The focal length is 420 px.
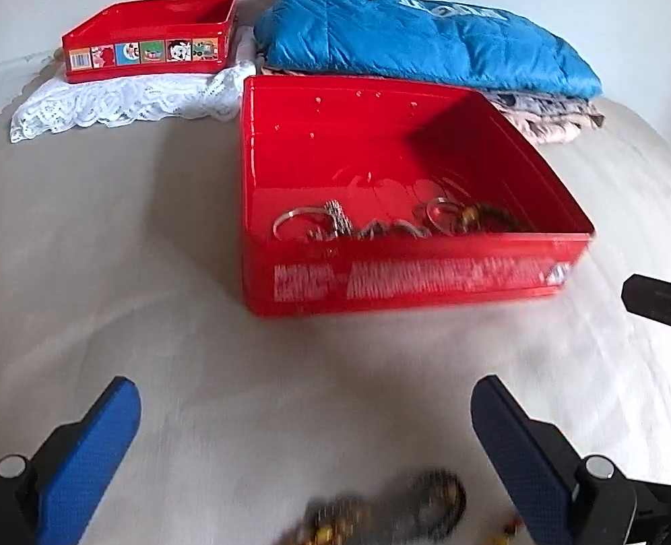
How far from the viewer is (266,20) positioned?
458 millimetres

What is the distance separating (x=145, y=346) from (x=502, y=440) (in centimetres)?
21.3

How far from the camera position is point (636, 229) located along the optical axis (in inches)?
15.78

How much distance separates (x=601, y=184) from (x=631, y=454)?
1.194 ft

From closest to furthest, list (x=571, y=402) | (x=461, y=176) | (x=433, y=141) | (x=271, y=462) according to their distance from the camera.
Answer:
(x=271, y=462) < (x=571, y=402) < (x=461, y=176) < (x=433, y=141)

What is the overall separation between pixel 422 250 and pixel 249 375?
0.12 meters

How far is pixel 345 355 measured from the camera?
25.0cm

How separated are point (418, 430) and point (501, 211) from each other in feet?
0.74

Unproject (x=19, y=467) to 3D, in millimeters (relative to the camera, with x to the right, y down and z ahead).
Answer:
(-61, 39, 57)

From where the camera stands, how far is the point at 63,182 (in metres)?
0.33

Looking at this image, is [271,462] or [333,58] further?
[333,58]

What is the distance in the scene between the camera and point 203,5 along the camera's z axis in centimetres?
58.6

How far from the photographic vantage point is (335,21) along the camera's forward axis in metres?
0.43

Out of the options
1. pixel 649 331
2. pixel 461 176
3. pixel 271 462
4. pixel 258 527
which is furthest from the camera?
pixel 461 176

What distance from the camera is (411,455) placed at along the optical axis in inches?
8.35

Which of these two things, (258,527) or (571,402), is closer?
(258,527)

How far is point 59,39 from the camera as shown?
57.1 centimetres

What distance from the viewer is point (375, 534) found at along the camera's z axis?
178 mm

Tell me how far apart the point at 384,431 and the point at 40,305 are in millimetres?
245

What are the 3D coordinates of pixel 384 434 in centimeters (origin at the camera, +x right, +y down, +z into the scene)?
(2.8, 9.0, 21.9)

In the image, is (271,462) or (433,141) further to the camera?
(433,141)

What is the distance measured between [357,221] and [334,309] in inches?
3.81

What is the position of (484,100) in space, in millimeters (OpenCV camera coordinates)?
(161, -181, 396)
